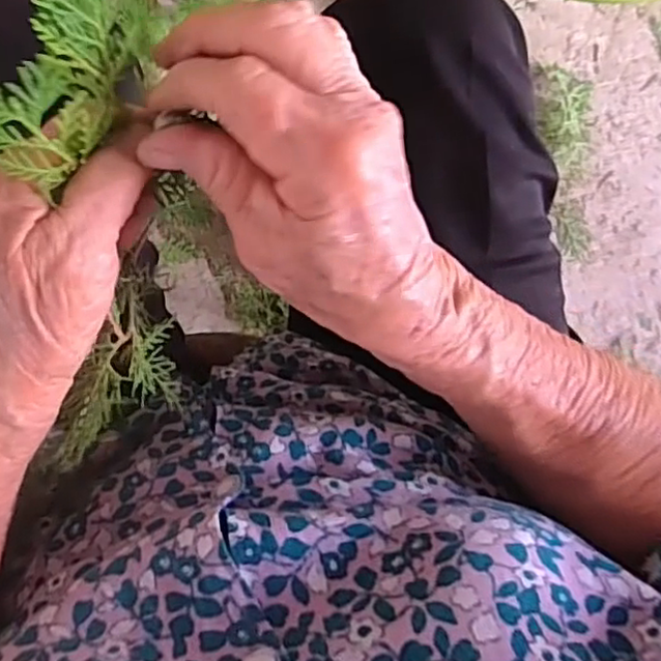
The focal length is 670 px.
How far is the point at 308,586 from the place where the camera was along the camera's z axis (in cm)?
26.1

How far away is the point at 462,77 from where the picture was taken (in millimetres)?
334

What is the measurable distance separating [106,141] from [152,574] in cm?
15.4

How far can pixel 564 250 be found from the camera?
83.3 centimetres

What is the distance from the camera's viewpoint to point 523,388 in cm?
27.5

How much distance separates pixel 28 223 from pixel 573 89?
2.402ft

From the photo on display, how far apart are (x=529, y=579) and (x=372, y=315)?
0.329ft

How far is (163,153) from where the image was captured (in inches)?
8.20

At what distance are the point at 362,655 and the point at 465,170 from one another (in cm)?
21.5

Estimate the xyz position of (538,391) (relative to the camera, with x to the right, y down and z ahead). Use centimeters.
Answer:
(7.3, 1.7, 27.8)

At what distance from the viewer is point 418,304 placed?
0.767 ft

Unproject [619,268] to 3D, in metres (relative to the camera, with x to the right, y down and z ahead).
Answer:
(0.321, -0.087, 0.849)

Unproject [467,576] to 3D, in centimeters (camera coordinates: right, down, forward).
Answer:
(4.0, 7.4, 25.5)

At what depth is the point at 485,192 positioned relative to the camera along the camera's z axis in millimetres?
344

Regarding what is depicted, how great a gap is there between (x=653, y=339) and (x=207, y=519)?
0.738m

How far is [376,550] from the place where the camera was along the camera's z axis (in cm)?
26.8

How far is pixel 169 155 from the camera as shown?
209 mm

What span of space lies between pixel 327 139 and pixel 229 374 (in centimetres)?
19.3

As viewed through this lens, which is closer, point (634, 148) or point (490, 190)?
point (490, 190)
